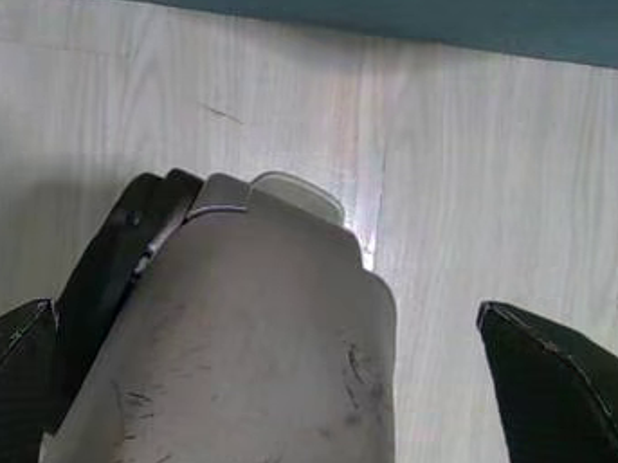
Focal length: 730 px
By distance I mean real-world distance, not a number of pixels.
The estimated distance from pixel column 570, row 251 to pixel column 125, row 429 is 51 centimeters.
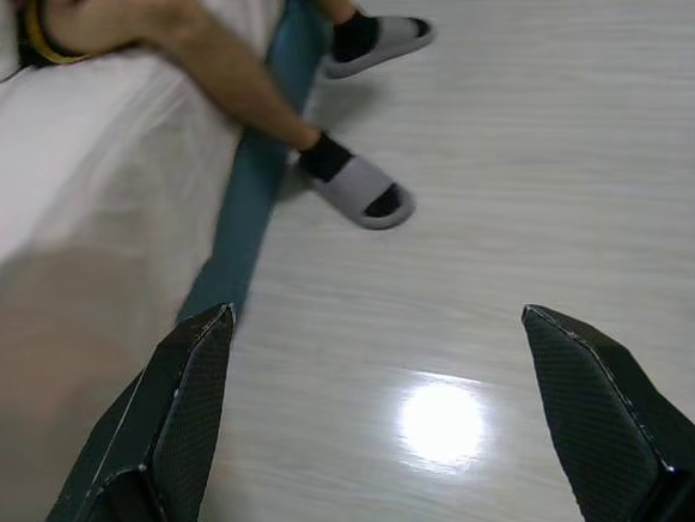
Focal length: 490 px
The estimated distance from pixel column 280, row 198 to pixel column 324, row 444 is 49 centimeters.
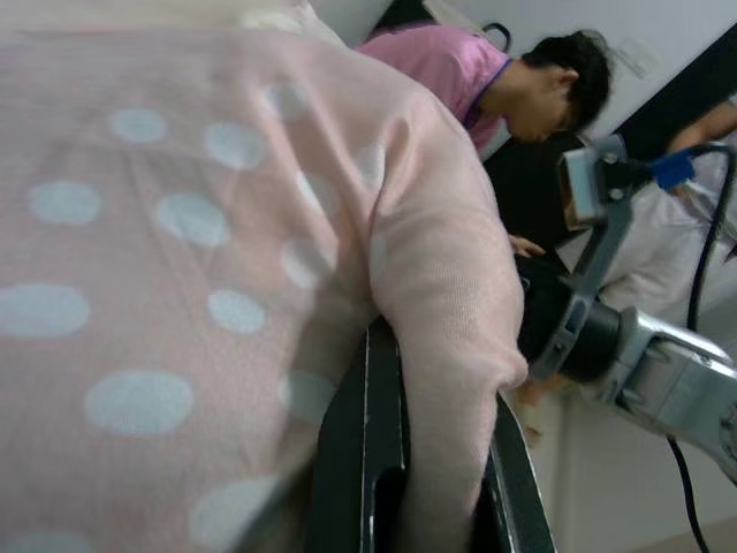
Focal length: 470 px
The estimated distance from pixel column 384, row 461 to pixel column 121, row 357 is 4 centimeters.
